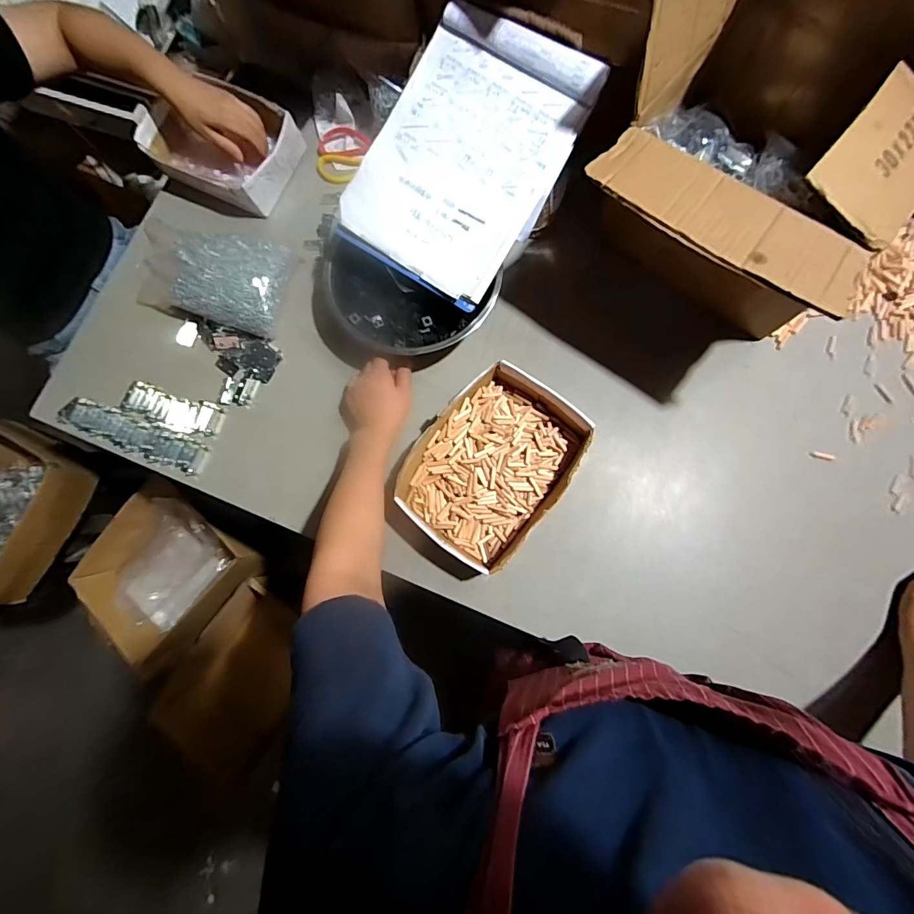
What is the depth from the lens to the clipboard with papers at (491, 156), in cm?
54.0
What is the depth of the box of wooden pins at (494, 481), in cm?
60.2
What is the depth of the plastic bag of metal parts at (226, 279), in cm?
67.3
